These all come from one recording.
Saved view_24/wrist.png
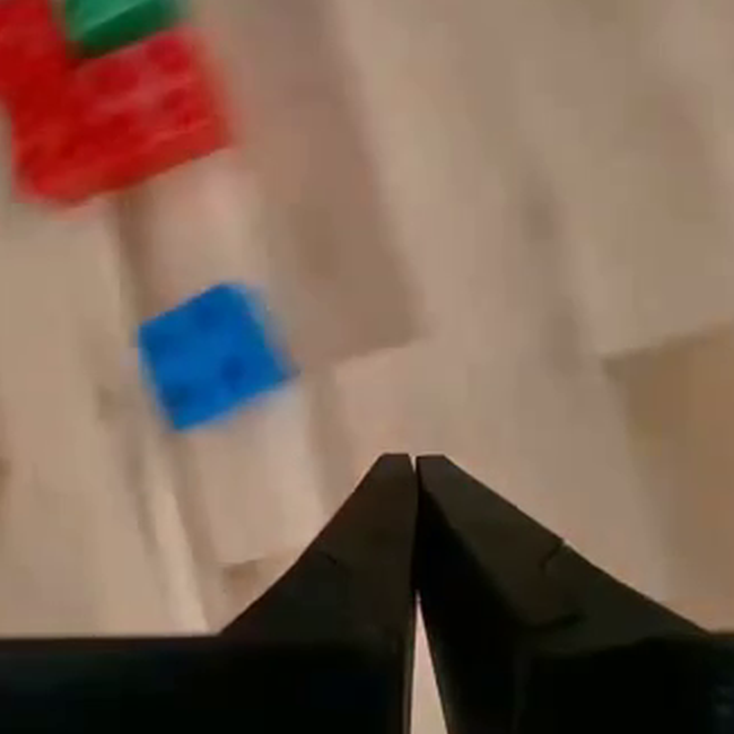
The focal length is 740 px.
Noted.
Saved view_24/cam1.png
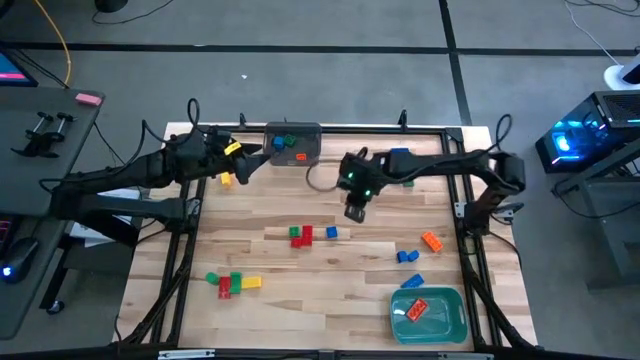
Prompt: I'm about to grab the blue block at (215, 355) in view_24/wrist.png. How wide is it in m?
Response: ~0.039 m

